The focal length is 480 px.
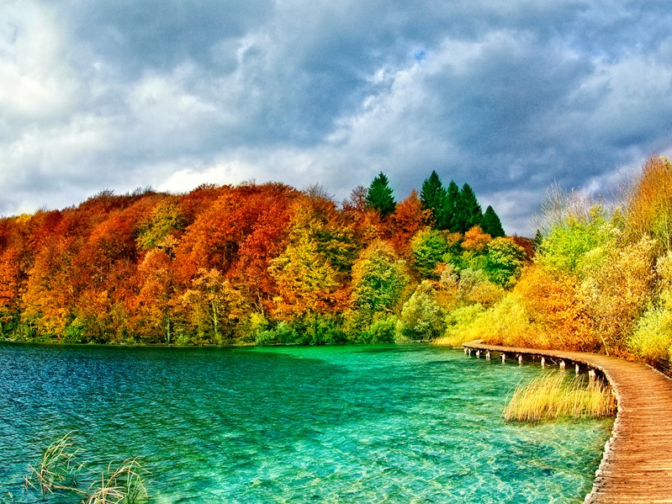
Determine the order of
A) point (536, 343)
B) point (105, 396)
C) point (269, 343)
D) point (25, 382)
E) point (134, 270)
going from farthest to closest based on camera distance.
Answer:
1. point (134, 270)
2. point (269, 343)
3. point (536, 343)
4. point (25, 382)
5. point (105, 396)

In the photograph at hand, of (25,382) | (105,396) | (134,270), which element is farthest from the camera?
(134,270)

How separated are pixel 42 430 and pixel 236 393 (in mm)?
8114

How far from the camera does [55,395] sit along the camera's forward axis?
21.9 meters

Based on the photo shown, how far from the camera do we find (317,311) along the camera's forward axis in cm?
5297

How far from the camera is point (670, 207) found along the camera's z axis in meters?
31.5

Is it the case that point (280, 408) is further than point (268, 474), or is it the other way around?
point (280, 408)

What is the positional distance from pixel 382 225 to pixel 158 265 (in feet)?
106

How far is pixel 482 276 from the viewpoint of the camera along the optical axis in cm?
5469

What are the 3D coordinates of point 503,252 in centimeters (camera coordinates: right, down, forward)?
(2181, 1, 6268)

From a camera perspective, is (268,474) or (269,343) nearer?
(268,474)

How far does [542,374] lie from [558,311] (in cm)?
608

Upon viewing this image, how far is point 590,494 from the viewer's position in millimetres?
7844

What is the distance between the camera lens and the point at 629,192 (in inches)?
1416

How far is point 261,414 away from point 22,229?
75.8 meters

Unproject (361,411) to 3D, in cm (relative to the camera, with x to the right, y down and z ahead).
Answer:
(91, 575, 1738)

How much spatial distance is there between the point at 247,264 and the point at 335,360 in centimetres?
2381

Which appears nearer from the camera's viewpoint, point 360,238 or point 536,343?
point 536,343

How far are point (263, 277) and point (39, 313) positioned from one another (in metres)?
32.1

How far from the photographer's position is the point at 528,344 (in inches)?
1300

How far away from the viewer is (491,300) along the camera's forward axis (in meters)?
47.9

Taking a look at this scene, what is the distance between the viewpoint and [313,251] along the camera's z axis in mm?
53888

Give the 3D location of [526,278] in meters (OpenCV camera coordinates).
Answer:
(13.01, 1.84, 32.75)
